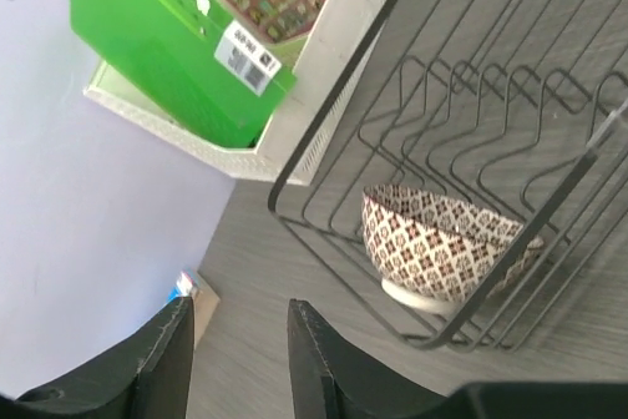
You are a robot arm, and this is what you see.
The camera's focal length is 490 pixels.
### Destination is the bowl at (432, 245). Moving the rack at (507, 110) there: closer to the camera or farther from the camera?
Closer.

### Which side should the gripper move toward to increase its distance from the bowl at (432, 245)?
Left.

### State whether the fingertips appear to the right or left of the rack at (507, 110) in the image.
Left.

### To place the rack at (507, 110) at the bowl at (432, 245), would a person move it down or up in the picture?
Down.

